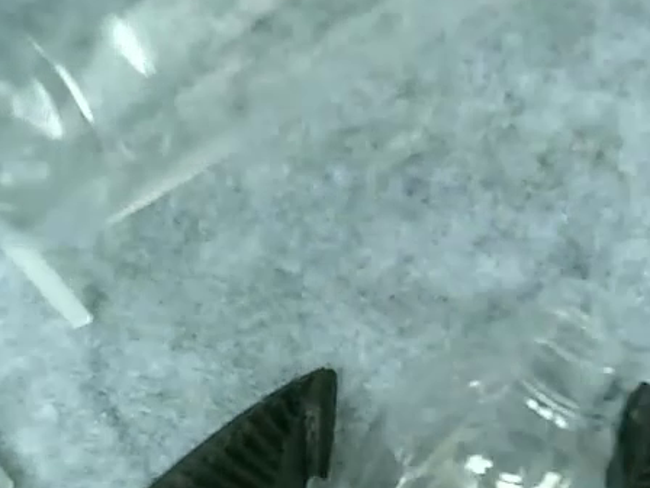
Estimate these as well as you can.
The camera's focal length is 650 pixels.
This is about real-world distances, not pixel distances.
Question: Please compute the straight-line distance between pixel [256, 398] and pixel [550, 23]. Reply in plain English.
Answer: My estimate is 8.3 cm.

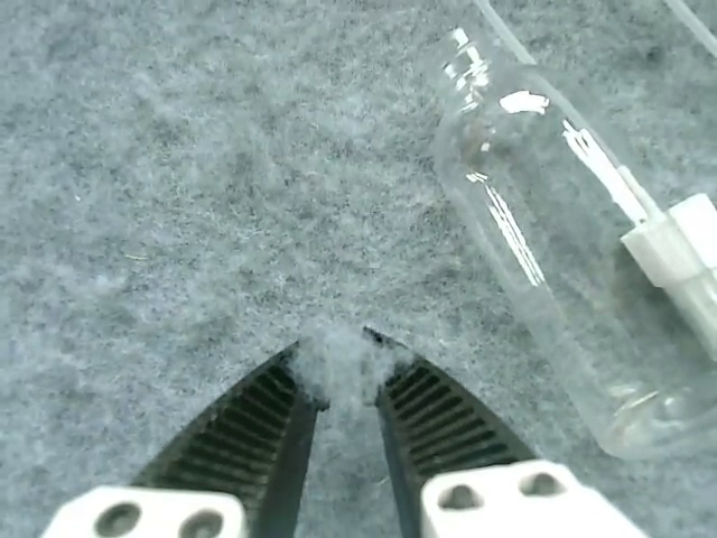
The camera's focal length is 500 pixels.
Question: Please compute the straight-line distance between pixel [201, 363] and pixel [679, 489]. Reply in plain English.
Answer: My estimate is 13.7 cm.

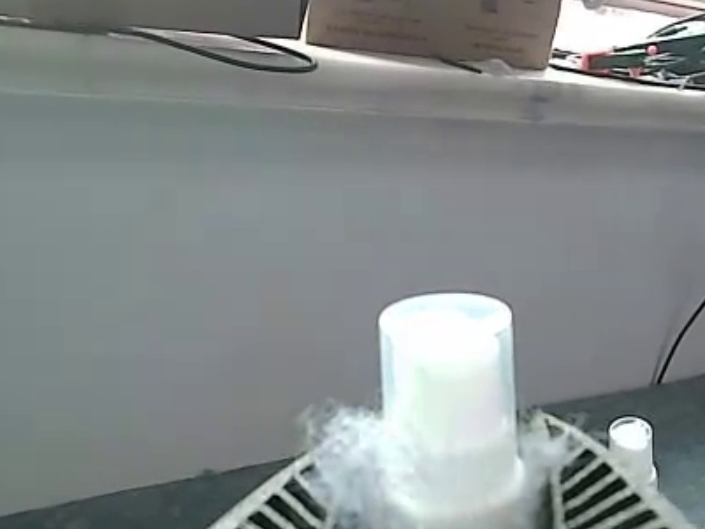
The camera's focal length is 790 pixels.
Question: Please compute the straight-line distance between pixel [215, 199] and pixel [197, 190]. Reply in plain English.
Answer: My estimate is 1.2 cm.

